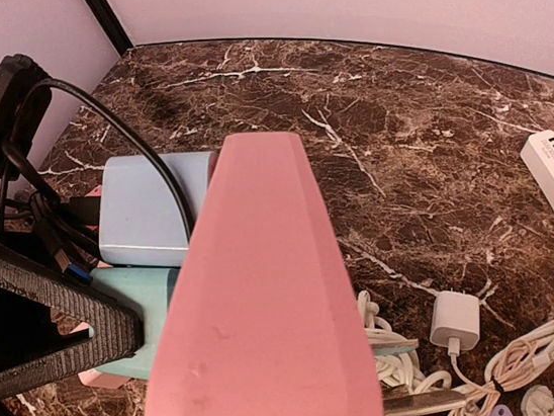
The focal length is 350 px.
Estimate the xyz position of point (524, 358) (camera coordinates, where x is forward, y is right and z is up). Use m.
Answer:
(0.224, 0.211, -0.127)

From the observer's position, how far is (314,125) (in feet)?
1.437

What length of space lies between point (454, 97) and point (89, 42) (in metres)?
0.723

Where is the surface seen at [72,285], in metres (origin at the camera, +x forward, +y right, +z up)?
(0.098, -0.067, -0.026)

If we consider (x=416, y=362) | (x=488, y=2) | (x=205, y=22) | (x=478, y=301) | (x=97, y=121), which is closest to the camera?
(x=416, y=362)

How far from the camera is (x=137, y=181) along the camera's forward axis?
116 millimetres

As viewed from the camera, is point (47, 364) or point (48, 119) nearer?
point (47, 364)

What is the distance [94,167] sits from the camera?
0.494 metres

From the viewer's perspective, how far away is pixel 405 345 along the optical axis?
255 mm

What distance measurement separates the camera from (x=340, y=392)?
0.128ft

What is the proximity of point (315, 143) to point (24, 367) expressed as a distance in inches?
15.14

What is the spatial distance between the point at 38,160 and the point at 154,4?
15.10 inches

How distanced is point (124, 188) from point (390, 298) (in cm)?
27.2

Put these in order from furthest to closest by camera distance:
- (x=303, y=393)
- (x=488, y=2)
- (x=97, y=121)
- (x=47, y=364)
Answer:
(x=97, y=121) → (x=488, y=2) → (x=47, y=364) → (x=303, y=393)

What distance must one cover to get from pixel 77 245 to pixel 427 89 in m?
0.460

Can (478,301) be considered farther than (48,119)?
No

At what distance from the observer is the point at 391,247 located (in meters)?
0.337

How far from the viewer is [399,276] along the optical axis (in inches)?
12.61

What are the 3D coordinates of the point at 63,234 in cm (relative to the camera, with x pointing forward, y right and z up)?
(11.8, -8.4, -1.1)

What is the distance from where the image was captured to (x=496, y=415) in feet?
0.665

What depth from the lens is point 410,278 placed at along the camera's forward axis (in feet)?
1.040

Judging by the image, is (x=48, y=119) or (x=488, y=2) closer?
(x=488, y=2)

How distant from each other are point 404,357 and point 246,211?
0.765ft
